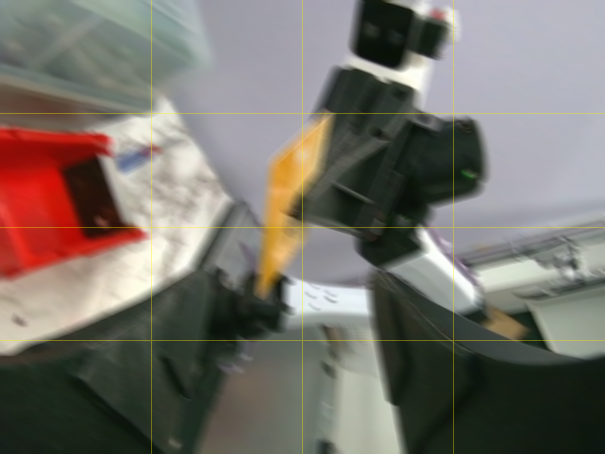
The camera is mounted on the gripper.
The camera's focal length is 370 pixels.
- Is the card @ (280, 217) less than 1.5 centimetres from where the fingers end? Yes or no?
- No.
